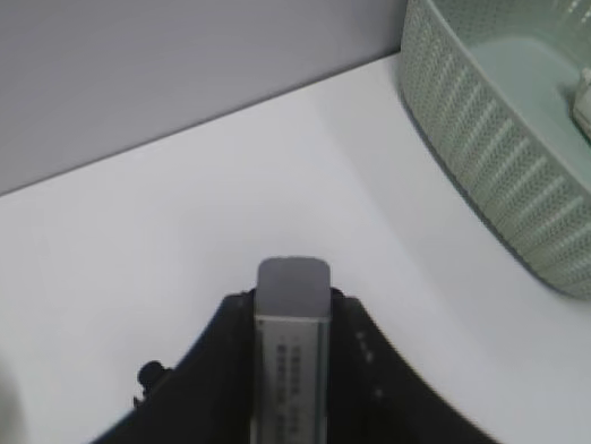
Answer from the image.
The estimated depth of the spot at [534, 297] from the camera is 30.5 cm.
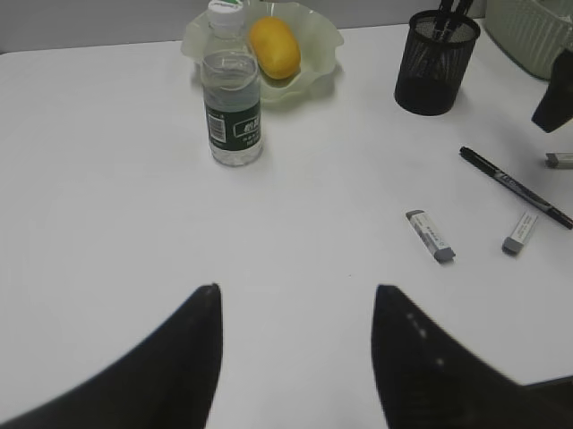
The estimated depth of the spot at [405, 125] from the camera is 54.7 cm.
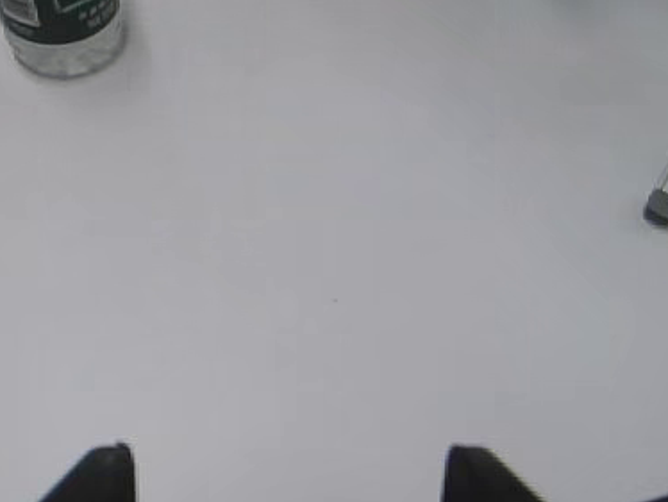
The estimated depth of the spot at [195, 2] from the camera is 47.1 cm.
